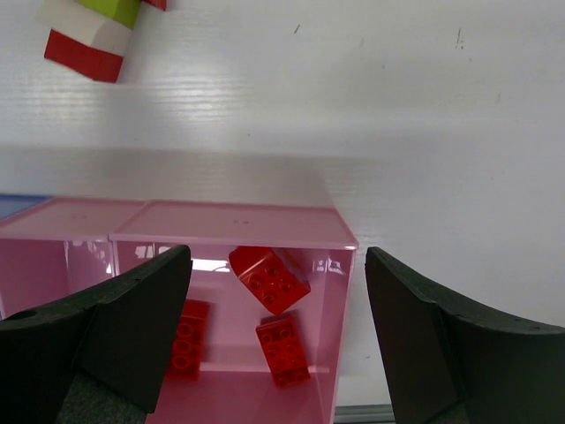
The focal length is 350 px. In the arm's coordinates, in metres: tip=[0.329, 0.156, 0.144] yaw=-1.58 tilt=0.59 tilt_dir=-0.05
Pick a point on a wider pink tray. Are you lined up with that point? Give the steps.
Wider pink tray: pixel (44, 267)
Going straight down, the gripper lands at: (279, 187)
Offset right in the picture ≈ -0.176 m
Offset up in the picture ≈ -0.053 m
Picture right, in the arm's axes = (cos(yaw), sin(yaw)) = (cos(-1.58), sin(-1.58)) = (-0.009, -1.000)
Picture up, in the arm's axes = (-sin(yaw), cos(yaw)) = (1.000, -0.009)
Move = offset right × picture right + offset up × picture up = -0.176 × (-0.009, -1.000) + (-0.053) × (1.000, -0.009) = (-0.051, 0.176) m
Goal = tip + move = (0.329, 0.156) + (-0.051, 0.176) = (0.278, 0.332) m
Distance to move = √((-0.051)² + 0.176²) = 0.183 m
Lined up (within 0.02 m)? 0.183 ≥ 0.02, so no
